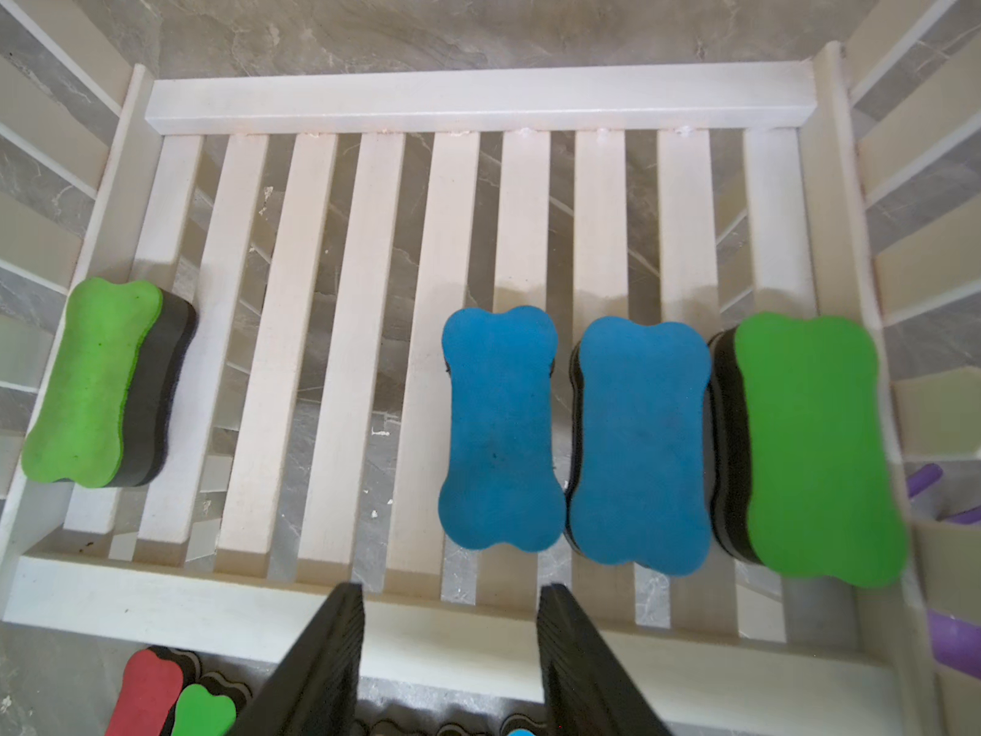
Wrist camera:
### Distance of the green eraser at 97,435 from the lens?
About 0.141 metres.

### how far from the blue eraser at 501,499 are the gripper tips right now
About 0.037 metres.

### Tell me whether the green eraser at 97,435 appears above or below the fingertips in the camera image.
The green eraser at 97,435 appears above the fingertips in the camera image.

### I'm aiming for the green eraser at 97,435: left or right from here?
Looks like left.

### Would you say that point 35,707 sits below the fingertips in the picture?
Yes.

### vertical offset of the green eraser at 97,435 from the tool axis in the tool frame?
A correction of 0.006 metres up.

